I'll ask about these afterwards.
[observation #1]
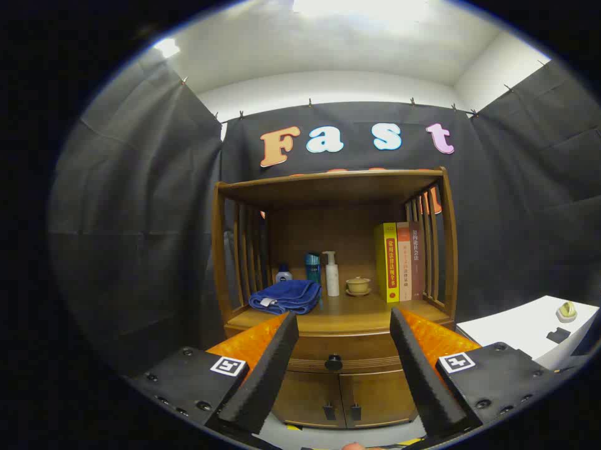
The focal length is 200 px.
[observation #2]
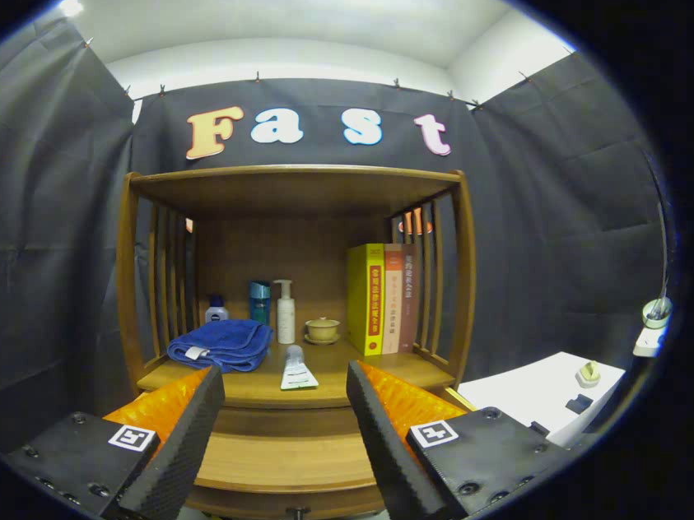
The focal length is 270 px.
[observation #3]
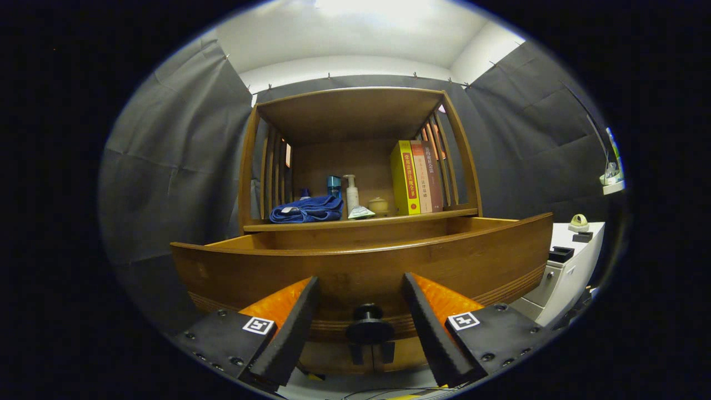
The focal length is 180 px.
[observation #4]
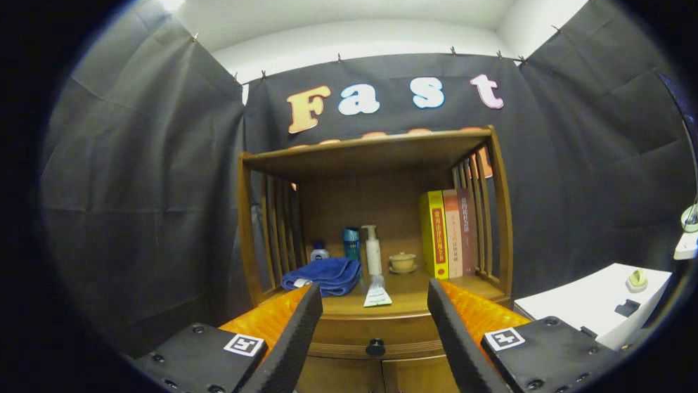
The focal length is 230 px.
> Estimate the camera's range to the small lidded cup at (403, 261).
68.5 cm.
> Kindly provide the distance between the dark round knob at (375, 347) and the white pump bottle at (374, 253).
39.4 cm.
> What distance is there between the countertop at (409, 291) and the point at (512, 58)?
215.2 cm.
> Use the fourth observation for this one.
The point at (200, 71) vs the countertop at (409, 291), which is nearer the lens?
The countertop at (409, 291).
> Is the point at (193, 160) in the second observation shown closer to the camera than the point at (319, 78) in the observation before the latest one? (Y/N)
Y.
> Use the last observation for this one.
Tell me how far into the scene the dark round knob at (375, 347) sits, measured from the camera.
37.7 cm.
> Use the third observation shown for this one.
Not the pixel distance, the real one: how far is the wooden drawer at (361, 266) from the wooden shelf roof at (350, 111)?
45.2 cm.
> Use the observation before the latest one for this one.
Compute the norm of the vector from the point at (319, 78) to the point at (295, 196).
147.7 cm.
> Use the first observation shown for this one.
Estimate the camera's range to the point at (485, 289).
87.3 cm.
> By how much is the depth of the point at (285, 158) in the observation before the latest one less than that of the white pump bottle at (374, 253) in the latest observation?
18.4 cm.
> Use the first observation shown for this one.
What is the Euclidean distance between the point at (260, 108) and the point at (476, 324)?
225.2 cm.
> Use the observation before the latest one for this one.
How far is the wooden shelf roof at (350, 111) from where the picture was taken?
42.7 cm.
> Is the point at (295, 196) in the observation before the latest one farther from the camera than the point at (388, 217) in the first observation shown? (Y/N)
N.
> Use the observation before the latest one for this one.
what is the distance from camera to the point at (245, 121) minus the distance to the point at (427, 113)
62.4 cm.
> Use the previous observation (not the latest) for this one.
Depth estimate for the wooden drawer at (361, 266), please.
14.8 cm.
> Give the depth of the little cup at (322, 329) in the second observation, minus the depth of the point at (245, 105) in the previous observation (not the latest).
-43.1 cm.
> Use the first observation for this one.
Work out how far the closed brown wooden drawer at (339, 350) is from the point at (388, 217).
60.1 cm.
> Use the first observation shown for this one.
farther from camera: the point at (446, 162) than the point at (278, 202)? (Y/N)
Y.
